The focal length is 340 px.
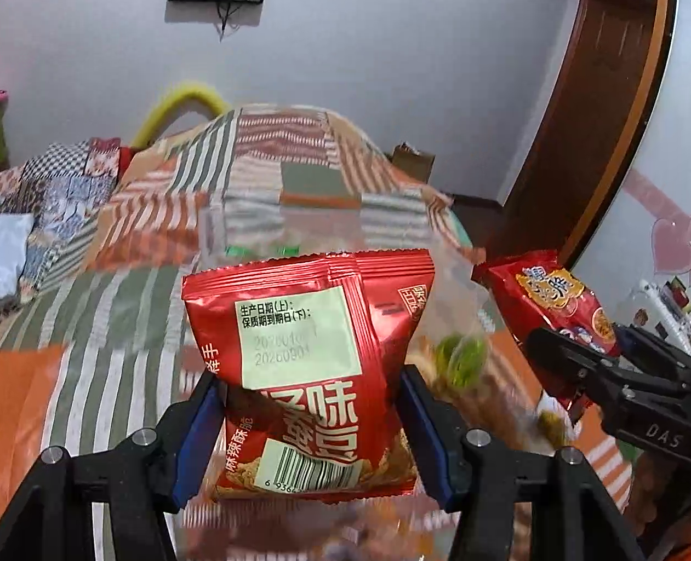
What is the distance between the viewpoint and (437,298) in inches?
15.65

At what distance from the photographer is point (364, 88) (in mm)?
1506

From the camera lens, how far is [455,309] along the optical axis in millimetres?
388

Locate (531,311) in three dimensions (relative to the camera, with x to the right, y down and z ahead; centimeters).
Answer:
(10.5, 1.7, 16.8)

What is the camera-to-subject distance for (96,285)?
27.0cm

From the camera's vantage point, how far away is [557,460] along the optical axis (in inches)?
2.44

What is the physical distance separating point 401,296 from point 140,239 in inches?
14.91

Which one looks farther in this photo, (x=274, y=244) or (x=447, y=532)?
(x=274, y=244)

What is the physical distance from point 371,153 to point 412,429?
2.460 feet

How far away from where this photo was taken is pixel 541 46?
1.529m

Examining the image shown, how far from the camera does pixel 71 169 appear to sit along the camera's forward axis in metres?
0.670

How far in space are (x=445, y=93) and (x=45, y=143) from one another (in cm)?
213.2

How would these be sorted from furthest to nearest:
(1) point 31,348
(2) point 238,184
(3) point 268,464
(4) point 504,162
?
(4) point 504,162
(2) point 238,184
(1) point 31,348
(3) point 268,464

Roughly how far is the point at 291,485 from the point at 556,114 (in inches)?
97.49

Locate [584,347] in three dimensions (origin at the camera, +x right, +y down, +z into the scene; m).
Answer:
(0.122, 0.033, 0.136)

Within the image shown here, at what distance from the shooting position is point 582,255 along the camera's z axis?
1186 mm

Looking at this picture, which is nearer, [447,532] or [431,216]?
[447,532]

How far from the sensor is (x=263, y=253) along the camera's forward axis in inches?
15.60

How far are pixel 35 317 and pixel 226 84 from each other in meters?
1.418

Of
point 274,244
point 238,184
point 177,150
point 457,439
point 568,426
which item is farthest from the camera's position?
point 177,150

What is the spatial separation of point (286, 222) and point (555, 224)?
2.060 metres

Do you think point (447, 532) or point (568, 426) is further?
point (568, 426)

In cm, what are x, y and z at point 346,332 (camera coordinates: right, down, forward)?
(0.0, 1.5, 9.8)
